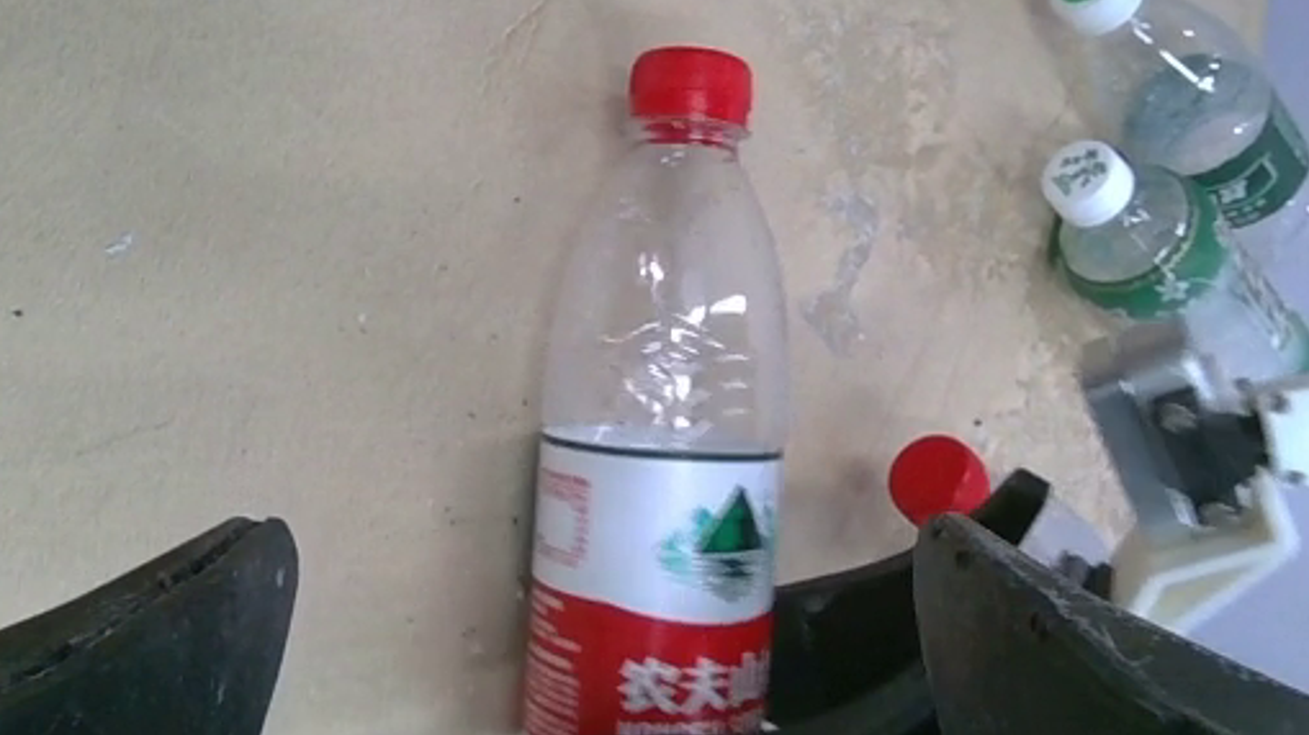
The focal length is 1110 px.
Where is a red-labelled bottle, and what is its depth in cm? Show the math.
Position in the image: (667, 389)
Opposite edges: (543, 389), (787, 406)
Size in the image = √((787 − 543)² + (406 − 389)²) = 245 px
Physical size ≈ 6.4 cm
Depth = focal length × physical size ÷ size in the image = 1110 × 6.4 ÷ 245 = 29.0 cm
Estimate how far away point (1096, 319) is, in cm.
51.1
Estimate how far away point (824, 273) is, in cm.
38.0
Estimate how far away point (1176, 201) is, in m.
0.437
